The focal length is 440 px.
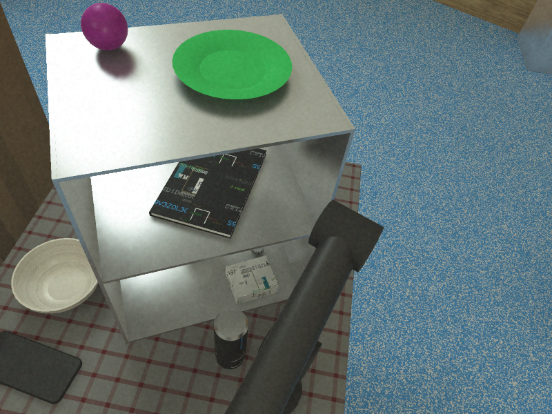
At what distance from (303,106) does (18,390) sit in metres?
0.630

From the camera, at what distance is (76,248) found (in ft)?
2.792

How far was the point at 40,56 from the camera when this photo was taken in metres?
2.424

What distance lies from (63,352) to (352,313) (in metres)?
1.100

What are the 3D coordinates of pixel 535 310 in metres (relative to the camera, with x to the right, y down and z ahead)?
(0.998, 0.397, 1.714)

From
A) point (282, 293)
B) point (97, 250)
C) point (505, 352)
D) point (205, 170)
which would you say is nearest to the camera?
point (97, 250)

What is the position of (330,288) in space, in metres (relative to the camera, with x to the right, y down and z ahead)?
(0.056, 0.083, 0.457)

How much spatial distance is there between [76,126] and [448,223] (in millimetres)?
1758

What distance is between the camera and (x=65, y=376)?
729mm

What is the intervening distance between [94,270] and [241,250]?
0.204 meters

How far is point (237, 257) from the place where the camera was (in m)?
0.903

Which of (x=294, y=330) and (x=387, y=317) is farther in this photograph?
(x=387, y=317)

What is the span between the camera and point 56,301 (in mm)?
811

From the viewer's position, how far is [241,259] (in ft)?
2.959

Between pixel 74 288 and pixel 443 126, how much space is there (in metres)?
2.067

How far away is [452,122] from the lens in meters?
2.389

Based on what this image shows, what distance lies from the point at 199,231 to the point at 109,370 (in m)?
0.298

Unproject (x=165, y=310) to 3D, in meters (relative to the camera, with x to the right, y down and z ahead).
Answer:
(-0.204, 0.190, 0.819)

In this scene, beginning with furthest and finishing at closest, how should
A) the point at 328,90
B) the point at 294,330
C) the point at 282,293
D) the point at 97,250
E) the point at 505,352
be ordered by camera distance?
the point at 505,352, the point at 282,293, the point at 97,250, the point at 328,90, the point at 294,330

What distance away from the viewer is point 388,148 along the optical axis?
221.4 cm

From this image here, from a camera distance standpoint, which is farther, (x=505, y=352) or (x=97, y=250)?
(x=505, y=352)

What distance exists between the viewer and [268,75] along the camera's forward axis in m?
0.576

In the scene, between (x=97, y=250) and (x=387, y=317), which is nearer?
(x=97, y=250)
